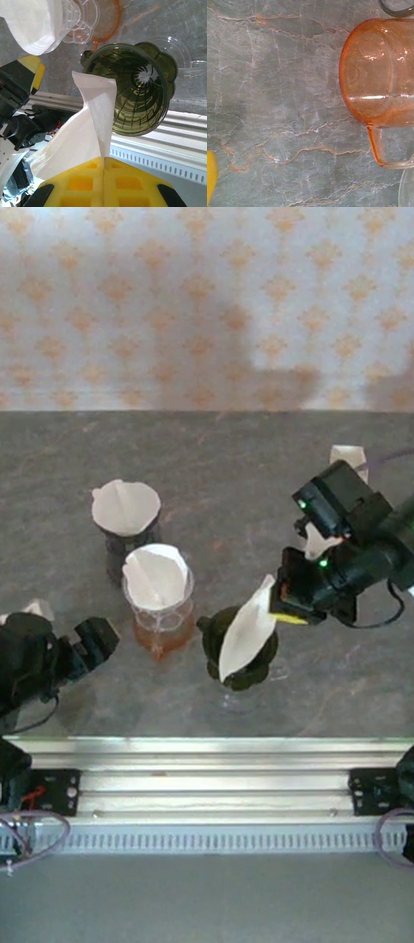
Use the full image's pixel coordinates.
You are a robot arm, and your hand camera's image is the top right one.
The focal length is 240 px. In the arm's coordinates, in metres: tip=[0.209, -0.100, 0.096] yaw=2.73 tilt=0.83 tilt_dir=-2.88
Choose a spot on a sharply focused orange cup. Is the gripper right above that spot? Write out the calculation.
Sharply focused orange cup: at (382, 73)
Spot straight below the gripper: (248, 128)
Offset right in the image: about 0.083 m
Offset up in the image: about 0.036 m
Image right, in the arm's axes = (cos(yaw), sin(yaw)) = (cos(2.73), sin(2.73)) = (-0.916, 0.400)
Image up, in the arm's axes = (-sin(yaw), cos(yaw)) = (-0.400, -0.916)
Move = offset right * image right + offset up * image up = 0.083 * (-0.916, 0.400) + 0.036 * (-0.400, -0.916) = (-0.090, 0.000) m
Target = tip + move = (0.209, -0.100) + (-0.090, 0.000) = (0.119, -0.100) m
Length of the move = sqrt((-0.090)^2 + 0.000^2) = 0.090 m
Lined up (within 0.02 m)? 0.090 >= 0.02, so no
